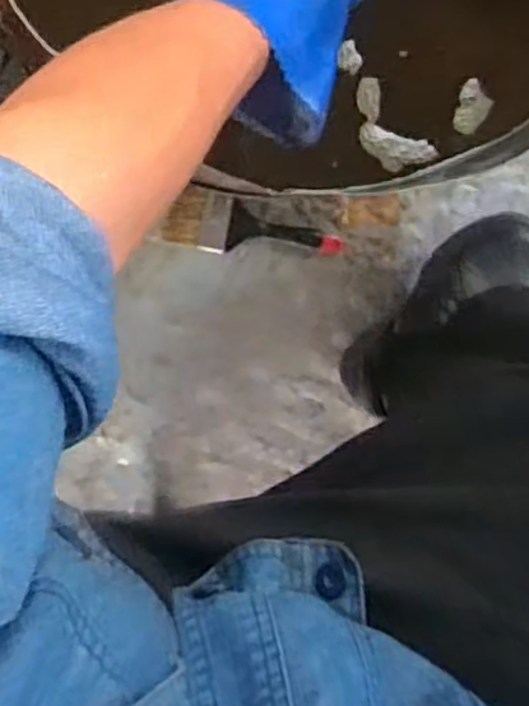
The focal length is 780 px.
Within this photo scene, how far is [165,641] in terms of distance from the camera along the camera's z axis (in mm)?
331

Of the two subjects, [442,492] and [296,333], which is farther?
[296,333]

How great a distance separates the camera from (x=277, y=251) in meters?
0.913

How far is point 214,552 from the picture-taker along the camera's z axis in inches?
20.22

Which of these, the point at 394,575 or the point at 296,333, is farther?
the point at 296,333

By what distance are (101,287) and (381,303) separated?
74.2 cm

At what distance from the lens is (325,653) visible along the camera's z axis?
33.8 cm

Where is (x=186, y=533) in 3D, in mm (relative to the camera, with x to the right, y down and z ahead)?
(-51, 110, 518)

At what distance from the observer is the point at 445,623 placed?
477 millimetres

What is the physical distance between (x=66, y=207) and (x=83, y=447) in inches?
28.35

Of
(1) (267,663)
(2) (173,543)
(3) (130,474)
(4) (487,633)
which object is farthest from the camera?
(3) (130,474)

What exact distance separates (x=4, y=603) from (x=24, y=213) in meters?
0.102

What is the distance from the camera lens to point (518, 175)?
0.966 meters

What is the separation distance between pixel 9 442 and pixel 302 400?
0.764 meters

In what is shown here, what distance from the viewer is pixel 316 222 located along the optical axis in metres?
0.920

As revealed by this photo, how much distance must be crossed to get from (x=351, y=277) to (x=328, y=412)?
0.539ft

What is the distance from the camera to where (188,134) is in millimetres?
309

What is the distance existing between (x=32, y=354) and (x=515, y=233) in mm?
725

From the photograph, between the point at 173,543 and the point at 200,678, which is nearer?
the point at 200,678

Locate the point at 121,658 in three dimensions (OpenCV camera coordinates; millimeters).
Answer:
(-52, 106, 296)

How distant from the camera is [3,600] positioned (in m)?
0.194

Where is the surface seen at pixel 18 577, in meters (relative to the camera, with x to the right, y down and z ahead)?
(-0.062, 0.055, 0.204)

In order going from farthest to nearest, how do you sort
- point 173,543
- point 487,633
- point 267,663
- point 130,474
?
point 130,474, point 173,543, point 487,633, point 267,663
